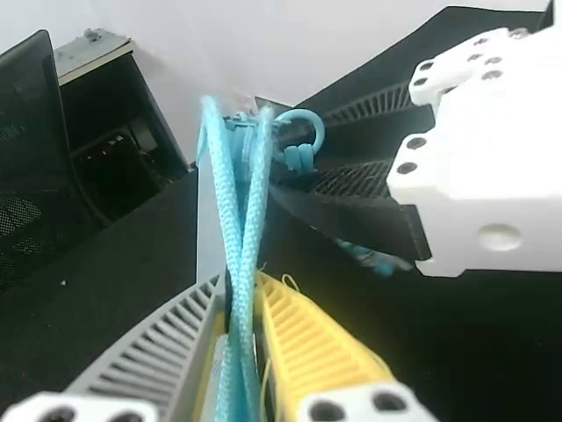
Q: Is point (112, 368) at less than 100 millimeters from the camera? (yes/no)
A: Yes.
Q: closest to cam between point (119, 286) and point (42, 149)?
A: point (119, 286)
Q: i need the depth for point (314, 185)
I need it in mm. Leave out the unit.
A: 145
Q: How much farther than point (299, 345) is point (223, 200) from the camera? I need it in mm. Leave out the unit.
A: 37
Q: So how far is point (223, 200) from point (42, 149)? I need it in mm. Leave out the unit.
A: 595
